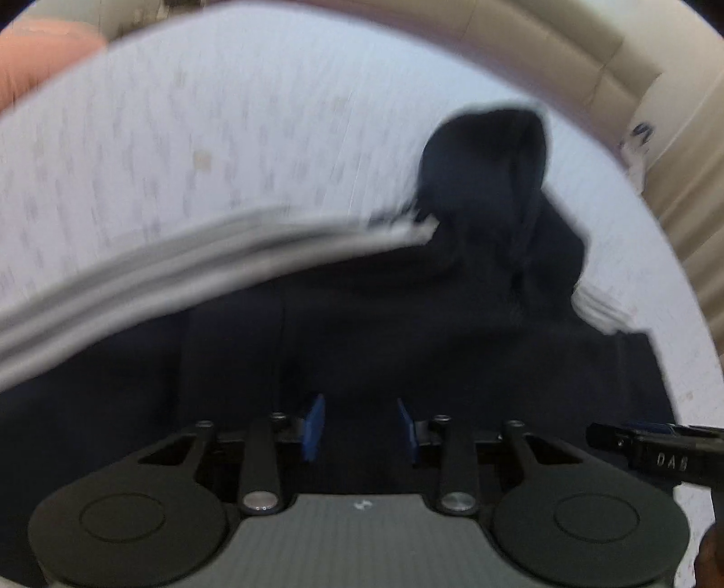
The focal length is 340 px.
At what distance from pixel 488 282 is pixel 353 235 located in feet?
0.382

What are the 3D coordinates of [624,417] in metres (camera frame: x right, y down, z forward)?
(0.266, 0.099, 0.249)

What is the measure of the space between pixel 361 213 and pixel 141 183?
0.193m

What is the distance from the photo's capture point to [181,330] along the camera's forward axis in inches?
6.63

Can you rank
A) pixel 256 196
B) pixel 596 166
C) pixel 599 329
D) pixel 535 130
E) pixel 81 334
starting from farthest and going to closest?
pixel 596 166
pixel 535 130
pixel 599 329
pixel 256 196
pixel 81 334

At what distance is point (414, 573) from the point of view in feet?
0.137

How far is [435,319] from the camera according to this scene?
0.748 ft

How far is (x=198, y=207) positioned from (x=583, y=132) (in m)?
1.594

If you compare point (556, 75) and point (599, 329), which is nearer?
point (599, 329)

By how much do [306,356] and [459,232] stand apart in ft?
0.538

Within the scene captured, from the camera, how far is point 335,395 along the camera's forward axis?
0.581 ft

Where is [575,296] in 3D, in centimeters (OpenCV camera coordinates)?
(23.1, -2.4, 30.7)

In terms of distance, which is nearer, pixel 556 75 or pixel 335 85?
pixel 335 85

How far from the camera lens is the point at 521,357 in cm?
24.1

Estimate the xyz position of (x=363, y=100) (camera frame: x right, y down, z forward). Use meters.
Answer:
(0.005, -0.320, 0.416)

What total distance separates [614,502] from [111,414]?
0.650 ft

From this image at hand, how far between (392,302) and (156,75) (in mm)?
489

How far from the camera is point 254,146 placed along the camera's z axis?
28.4 cm

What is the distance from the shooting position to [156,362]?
0.153m

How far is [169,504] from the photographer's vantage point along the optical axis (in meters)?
0.052

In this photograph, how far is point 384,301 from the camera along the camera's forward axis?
0.736 feet

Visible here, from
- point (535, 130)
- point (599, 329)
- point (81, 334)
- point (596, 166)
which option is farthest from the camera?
point (596, 166)

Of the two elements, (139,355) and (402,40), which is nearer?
(139,355)
